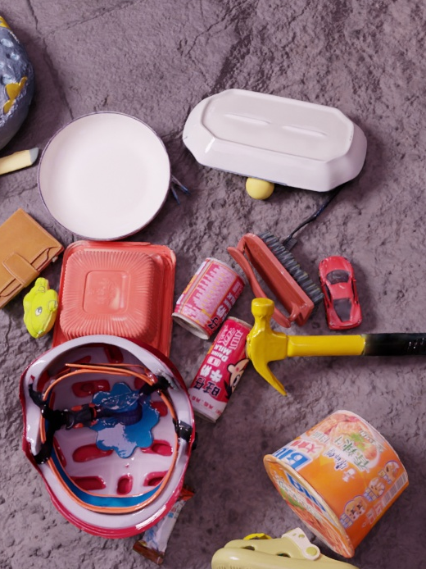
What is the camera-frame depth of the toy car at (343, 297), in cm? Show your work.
Edge pixels: (332, 255), (346, 329)
True size parallel to the image plane ≈ 10.2 cm
Size in pixels = √((346 − 332)² + (329 − 255)²) = 75 px
Focal length ≈ 750 px
Distance from the camera = focal length × true size / size in pixels = 750 × 10.2 / 75 = 102.0 cm
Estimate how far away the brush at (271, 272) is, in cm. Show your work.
Edge pixels: (240, 238), (308, 318)
True size parallel to the image plane ≈ 14.2 cm
Size in pixels = √((308 − 240)² + (318 − 238)²) = 105 px
Distance from the camera = focal length × true size / size in pixels = 750 × 14.2 / 105 = 101.4 cm
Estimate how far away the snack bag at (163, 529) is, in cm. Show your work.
Edge pixels: (185, 484), (145, 558)
True size parallel to the image plane ≈ 10.6 cm
Size in pixels = √((185 − 145)² + (558 − 484)²) = 84 px
Distance from the camera = focal length × true size / size in pixels = 750 × 10.6 / 84 = 94.6 cm
